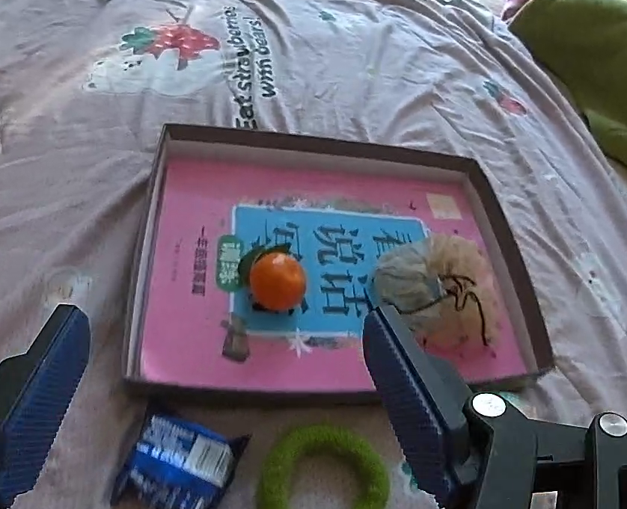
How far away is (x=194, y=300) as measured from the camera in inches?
12.20

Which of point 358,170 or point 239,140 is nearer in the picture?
point 239,140

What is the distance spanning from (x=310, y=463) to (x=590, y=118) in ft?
2.15

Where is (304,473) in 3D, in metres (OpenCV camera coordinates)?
(0.000, 0.129, 0.252)

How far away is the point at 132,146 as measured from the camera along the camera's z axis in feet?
1.23

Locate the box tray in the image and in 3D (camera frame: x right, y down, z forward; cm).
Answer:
(512,247), at (17.6, -0.2, 38.2)

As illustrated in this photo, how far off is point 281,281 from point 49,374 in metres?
0.22

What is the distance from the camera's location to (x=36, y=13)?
464mm

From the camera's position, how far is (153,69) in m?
0.45

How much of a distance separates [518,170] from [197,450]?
17.66 inches

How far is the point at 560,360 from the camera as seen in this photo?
350 millimetres

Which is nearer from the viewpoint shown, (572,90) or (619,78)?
(619,78)

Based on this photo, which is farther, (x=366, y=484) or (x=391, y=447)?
(x=391, y=447)

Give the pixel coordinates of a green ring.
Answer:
[325,483]

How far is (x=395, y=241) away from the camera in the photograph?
0.39 meters

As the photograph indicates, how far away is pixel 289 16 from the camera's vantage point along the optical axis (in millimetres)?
578

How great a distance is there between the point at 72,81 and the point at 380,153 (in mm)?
321

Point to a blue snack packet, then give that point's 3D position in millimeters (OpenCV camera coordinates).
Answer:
(180,463), at (-66, 115, 224)

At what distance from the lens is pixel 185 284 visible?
315 millimetres

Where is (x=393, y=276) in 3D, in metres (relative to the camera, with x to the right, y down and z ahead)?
(0.059, 0.017, 0.337)
